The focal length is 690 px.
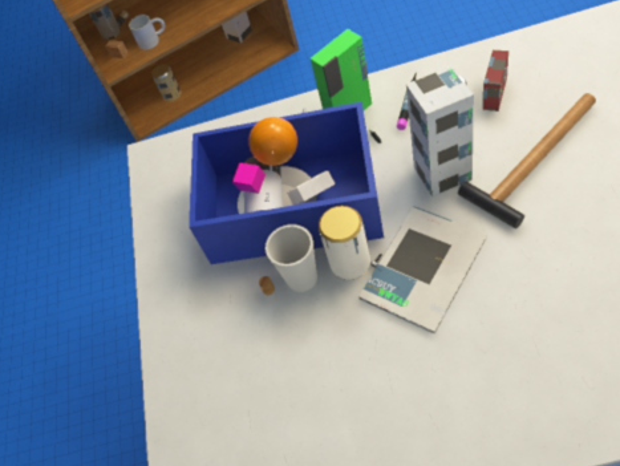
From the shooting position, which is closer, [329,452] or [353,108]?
[329,452]

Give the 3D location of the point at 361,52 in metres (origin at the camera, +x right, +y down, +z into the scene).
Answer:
(0.091, -0.316, 1.206)

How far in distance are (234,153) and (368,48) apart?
1.261 meters

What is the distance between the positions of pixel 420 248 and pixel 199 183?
1.249 feet

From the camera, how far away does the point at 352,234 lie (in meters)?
1.028

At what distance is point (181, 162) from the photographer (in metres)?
1.331

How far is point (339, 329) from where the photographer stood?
3.554 feet

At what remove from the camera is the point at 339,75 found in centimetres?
119.9

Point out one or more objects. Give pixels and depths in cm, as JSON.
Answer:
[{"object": "cup", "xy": [290, 251], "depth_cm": 112.1}, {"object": "book", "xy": [424, 268], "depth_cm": 110.3}, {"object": "box", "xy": [311, 187], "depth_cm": 115.4}]

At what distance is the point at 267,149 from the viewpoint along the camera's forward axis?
112.1 centimetres

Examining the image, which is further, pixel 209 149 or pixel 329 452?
pixel 209 149

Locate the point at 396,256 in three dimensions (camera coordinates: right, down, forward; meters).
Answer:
(0.138, 0.038, 1.123)

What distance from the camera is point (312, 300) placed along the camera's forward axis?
111.9 centimetres

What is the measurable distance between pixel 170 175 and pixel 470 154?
0.561 meters

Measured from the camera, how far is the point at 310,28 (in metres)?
2.464

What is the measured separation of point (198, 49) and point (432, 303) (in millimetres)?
1727

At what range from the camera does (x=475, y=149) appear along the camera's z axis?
122.1 cm
